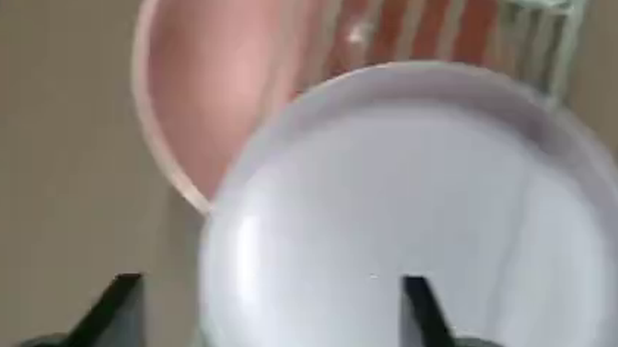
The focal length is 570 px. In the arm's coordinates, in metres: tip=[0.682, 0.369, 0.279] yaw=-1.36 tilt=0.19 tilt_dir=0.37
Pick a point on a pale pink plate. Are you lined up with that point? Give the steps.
Pale pink plate: pixel (421, 252)
Going straight down, the gripper lands at: (299, 234)
Offset right in the image ≈ 0.056 m
Offset up in the image ≈ -0.008 m
Image right, in the arm's axes = (cos(yaw), sin(yaw)) = (cos(-1.36), sin(-1.36)) = (0.209, -0.978)
Image up, in the arm's axes = (-sin(yaw), cos(yaw)) = (0.978, 0.209)
Move = offset right × image right + offset up × image up = 0.056 × (0.209, -0.978) + (-0.008) × (0.978, 0.209) = (0.004, -0.056) m
Target = tip + move = (0.682, 0.369) + (0.004, -0.056) = (0.686, 0.313) m
Distance to move = √(0.004² + (-0.056)²) = 0.056 m
Lined up (within 0.02 m)? 0.056 ≥ 0.02, so no
